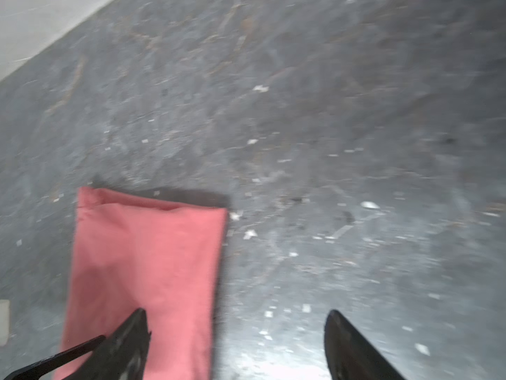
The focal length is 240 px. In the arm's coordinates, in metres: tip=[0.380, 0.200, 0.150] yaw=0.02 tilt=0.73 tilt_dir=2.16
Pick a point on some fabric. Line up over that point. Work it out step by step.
Fabric: pixel (148, 244)
Spot straight below the gripper: (299, 261)
Error right in the picture: about -0.165 m
Error up in the picture: about 0.011 m
Picture right, in the arm's axes = (cos(yaw), sin(yaw)) = (cos(0.02), sin(0.02)) = (1.000, 0.020)
Picture up, in the arm's axes = (-sin(yaw), cos(yaw)) = (-0.020, 1.000)
Move = error right * picture right + error up * picture up = -0.165 * (1.000, 0.020) + 0.011 * (-0.020, 1.000) = (-0.165, 0.008) m
Target = tip + move = (0.380, 0.200) + (-0.165, 0.008) = (0.215, 0.208) m
Distance to move = sqrt((-0.165)^2 + 0.008^2) = 0.165 m
Lined up before moving (within 0.02 m)? 0.165 >= 0.02, so no
